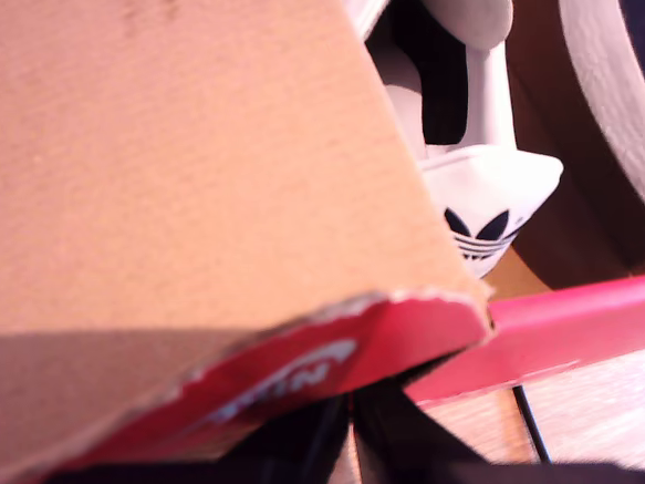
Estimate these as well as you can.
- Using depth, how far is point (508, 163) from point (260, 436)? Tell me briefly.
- Looks like 11.2 cm.
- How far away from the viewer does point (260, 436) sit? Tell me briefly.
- 8.7 cm from the camera.
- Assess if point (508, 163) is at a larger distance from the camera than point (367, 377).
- Yes
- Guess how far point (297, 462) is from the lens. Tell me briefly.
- Around 7.7 cm.
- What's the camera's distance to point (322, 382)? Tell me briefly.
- Approximately 8.8 cm.
